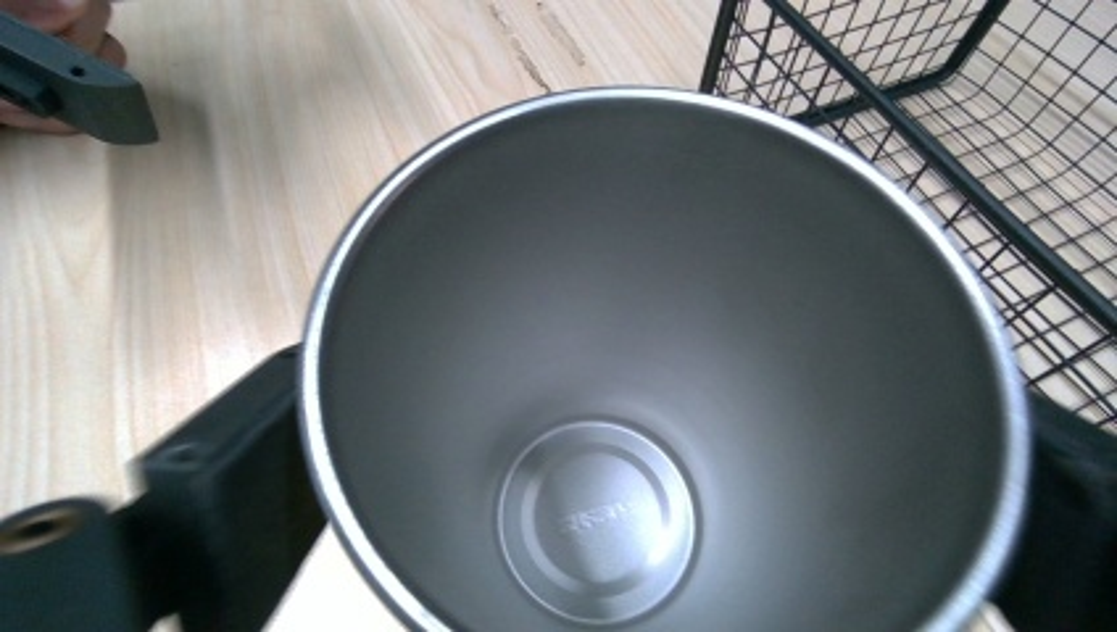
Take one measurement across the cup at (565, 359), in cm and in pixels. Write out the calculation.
True span ≈ 8.3 cm
Edges: (304, 359), (1012, 359)
Span in the image = 1012 - 304 = 708 px
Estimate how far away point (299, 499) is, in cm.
7.2
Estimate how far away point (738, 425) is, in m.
0.105
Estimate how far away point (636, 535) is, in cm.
11.6
